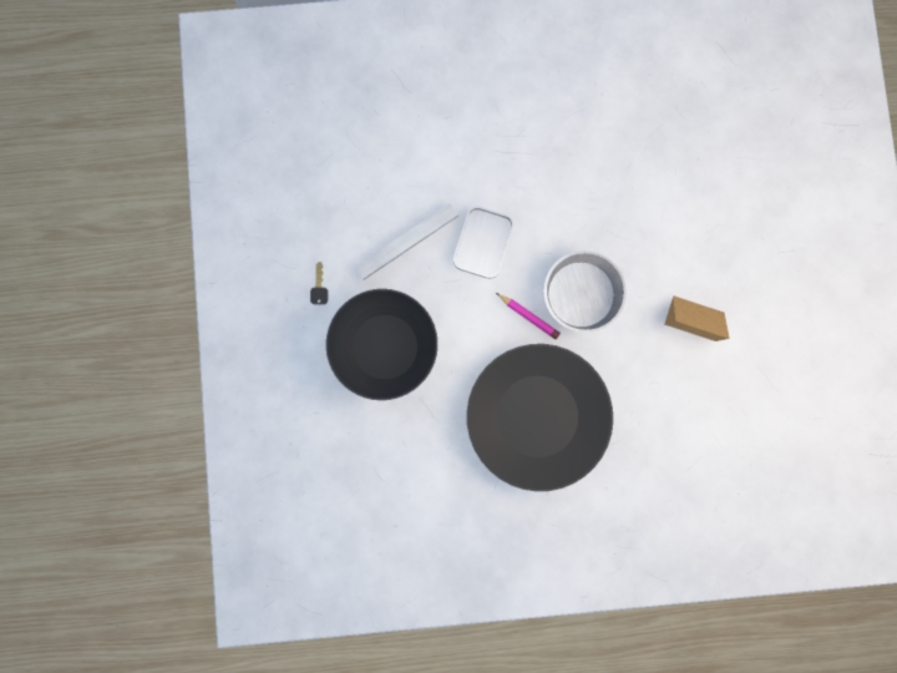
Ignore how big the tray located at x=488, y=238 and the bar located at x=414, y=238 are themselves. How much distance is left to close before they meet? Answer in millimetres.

10 mm.

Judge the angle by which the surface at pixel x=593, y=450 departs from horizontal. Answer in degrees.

33°.

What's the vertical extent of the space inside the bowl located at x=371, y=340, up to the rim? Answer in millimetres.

43 mm.

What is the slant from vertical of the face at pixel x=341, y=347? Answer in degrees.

34°.

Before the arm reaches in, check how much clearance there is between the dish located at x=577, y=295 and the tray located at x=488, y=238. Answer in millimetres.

54 mm.

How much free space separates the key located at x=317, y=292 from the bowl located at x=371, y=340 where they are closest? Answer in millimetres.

40 mm.

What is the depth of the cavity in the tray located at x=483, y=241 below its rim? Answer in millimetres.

8 mm.

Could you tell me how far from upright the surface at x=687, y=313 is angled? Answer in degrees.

42°.

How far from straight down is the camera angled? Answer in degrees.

5°.

